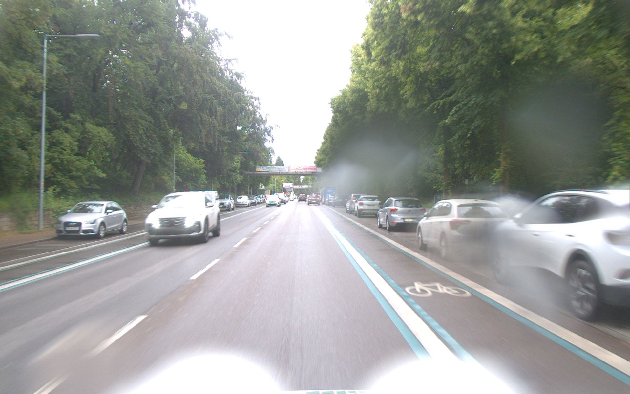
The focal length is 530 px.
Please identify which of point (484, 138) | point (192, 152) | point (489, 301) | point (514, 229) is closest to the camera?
point (489, 301)

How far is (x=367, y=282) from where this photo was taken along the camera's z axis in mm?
9239

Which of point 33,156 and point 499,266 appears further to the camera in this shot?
point 33,156

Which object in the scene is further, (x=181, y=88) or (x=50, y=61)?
(x=181, y=88)

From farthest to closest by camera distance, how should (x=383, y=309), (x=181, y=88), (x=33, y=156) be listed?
(x=181, y=88)
(x=33, y=156)
(x=383, y=309)

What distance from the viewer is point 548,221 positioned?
26.6ft

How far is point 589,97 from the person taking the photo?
2183 centimetres

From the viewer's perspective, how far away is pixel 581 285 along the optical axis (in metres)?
6.94

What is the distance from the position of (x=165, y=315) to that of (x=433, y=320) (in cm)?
331

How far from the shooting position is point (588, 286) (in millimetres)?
6782

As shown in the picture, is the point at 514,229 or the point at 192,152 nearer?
the point at 514,229

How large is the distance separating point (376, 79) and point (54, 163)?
17.2 m

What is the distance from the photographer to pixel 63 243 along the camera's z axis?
62.5 feet

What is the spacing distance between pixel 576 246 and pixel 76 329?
6371 millimetres

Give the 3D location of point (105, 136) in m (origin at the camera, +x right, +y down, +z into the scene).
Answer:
(-11.86, -3.01, 29.23)

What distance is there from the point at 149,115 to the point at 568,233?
3189 centimetres

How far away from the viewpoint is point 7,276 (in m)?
11.0

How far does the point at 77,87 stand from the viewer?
29382 millimetres

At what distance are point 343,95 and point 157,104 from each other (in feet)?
48.8

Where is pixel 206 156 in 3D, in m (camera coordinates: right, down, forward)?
(-13.93, -4.33, 65.12)

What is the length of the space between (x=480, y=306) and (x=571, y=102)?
22.8 m

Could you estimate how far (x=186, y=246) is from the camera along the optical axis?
1602cm

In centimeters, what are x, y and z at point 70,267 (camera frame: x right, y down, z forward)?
(-569, 159, 1207)
